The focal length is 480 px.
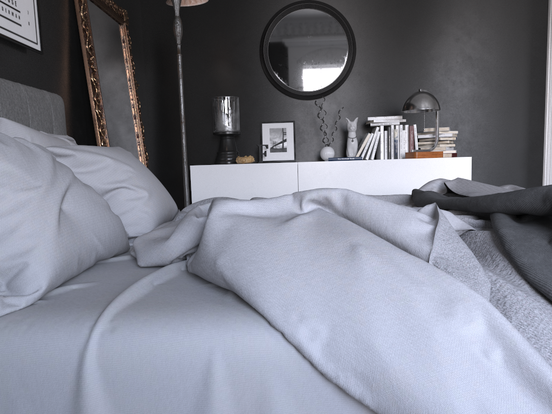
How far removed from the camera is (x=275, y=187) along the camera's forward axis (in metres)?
4.11

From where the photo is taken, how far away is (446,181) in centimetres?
245

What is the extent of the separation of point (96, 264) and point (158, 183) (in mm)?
734

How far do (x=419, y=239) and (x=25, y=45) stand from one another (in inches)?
89.9

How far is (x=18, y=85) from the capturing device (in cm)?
221

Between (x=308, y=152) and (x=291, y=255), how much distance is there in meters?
3.74

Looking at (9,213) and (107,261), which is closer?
(9,213)

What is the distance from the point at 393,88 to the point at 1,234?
412cm

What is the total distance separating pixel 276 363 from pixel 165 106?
4.14 meters

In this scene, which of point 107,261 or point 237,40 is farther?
point 237,40

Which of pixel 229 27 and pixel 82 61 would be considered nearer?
pixel 82 61

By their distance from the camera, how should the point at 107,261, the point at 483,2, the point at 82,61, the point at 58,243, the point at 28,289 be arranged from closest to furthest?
the point at 28,289, the point at 58,243, the point at 107,261, the point at 82,61, the point at 483,2

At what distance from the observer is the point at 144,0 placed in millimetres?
4594

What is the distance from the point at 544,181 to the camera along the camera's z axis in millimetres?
4671

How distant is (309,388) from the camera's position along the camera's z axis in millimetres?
957

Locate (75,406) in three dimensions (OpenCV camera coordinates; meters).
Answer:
(-0.41, 0.38, 0.97)

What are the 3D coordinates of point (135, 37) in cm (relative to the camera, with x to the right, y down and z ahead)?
(-130, -165, 440)

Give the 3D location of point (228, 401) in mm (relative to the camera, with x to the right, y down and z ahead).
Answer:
(-96, 373, 961)

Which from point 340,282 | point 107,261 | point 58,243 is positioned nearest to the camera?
point 340,282

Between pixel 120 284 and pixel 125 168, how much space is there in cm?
85

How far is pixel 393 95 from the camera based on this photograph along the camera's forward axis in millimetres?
4637

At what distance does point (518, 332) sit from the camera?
2.86 feet

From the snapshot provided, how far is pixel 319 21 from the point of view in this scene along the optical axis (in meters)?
4.55
